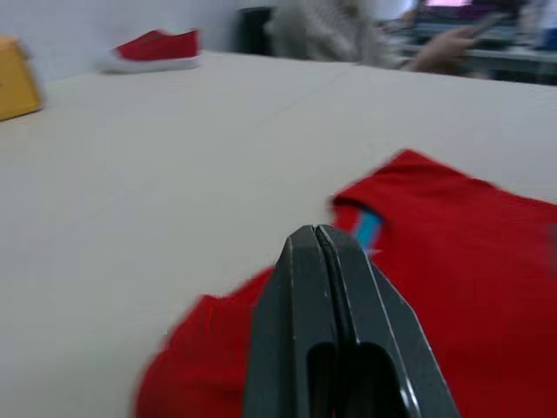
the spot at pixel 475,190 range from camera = 23.2 centimetres
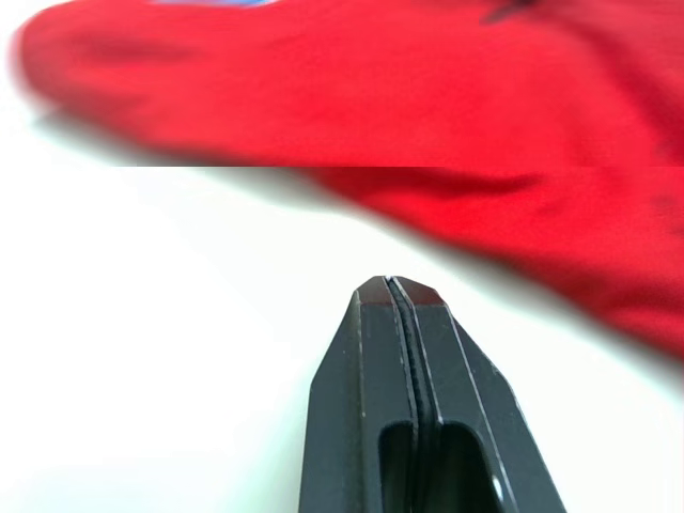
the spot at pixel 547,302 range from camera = 11.0 centimetres
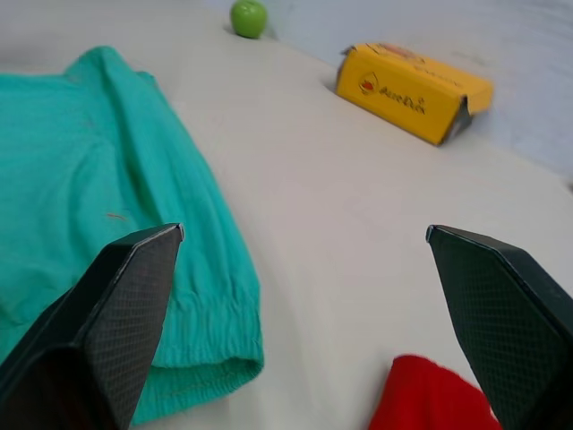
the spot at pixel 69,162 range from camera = 23.9 centimetres
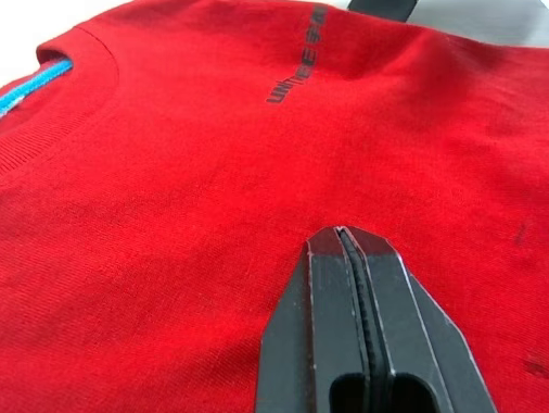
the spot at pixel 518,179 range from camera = 11.2 centimetres
